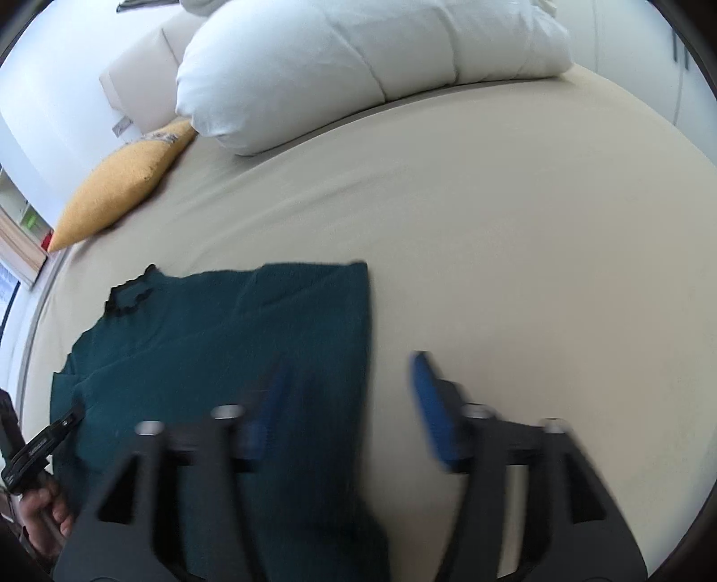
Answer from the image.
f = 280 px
### Depth reading at point [355, 332]? Roughly is fine. Answer in a sentence.
Its depth is about 15 cm.

### Depth reading at point [168, 239]? Roughly is fine. Answer in a sentence.
Its depth is about 29 cm.

### Depth reading at point [519, 209]? Roughly is fine. Answer in a sentence.
Its depth is about 16 cm.

### Depth reading at point [228, 220]? Roughly is fine. Answer in a sentence.
Its depth is about 25 cm.

### Depth reading at point [297, 303]? Roughly is fine. Answer in a sentence.
Its depth is about 17 cm.

### Depth reading at point [553, 182]? Roughly is fine. Answer in a sentence.
Its depth is about 17 cm.

### Say whether point [154, 217] is located less than 20 cm from the camera that shot this. (yes/no)
No.

### In the actual world, point [553, 182] is how far from point [228, 220]? Roughly is fine. Tell me briefly.
Roughly 30 cm.

